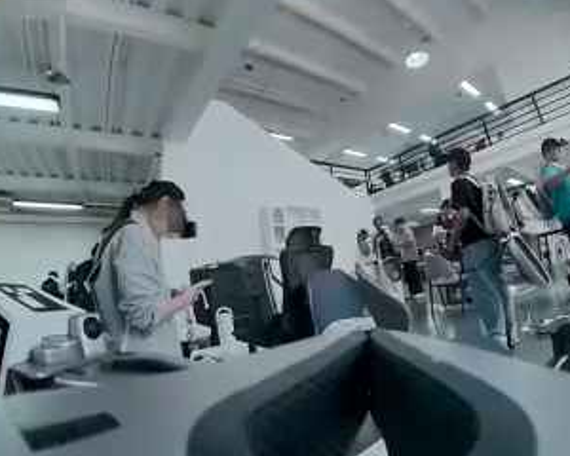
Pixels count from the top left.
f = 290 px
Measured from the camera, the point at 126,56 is 1.94 metres away.
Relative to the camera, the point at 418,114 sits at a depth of 6.30 metres.
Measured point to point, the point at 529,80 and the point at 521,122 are 0.91 metres apart.
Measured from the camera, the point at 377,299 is 0.83 metres away.
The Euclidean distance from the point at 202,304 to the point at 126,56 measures 1.98 metres.
